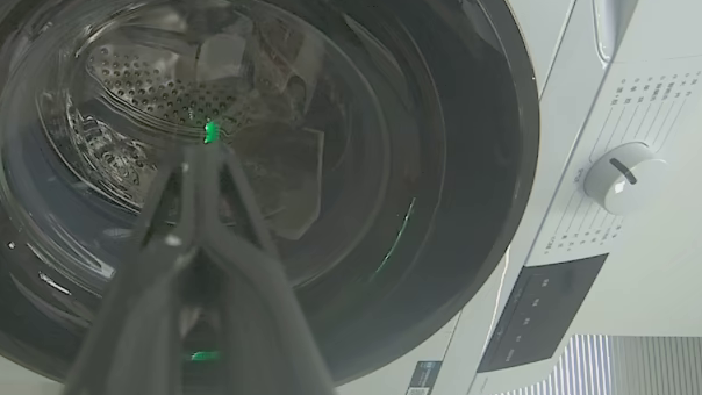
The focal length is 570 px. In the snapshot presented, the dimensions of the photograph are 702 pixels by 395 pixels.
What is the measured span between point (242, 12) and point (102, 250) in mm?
268

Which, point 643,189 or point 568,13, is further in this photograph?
point 643,189

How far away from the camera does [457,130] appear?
1.348 feet

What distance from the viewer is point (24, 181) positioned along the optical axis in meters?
0.431

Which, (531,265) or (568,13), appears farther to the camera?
(531,265)

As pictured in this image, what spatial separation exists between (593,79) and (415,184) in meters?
0.149

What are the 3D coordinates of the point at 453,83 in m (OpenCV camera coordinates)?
(0.065, -0.075, 0.387)

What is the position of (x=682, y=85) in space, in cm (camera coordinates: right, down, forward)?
(24.4, -8.6, 47.9)

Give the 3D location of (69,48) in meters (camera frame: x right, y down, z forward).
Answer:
(-0.199, -0.106, 0.369)

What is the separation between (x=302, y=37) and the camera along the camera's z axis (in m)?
0.380

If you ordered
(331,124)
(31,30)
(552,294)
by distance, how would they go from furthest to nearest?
(552,294)
(331,124)
(31,30)

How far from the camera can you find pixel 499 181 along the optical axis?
435 mm

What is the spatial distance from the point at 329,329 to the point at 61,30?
1.070 ft

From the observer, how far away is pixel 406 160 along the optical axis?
43.3 cm

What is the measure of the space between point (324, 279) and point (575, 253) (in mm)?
241

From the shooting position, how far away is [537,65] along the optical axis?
43.1 centimetres

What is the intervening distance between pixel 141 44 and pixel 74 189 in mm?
158

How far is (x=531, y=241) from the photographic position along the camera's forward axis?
0.551m

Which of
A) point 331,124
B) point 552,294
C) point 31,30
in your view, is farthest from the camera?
point 552,294

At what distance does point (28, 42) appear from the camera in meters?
0.344

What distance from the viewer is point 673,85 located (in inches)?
18.78

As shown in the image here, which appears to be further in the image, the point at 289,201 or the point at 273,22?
the point at 289,201

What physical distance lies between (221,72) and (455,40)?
0.176 metres
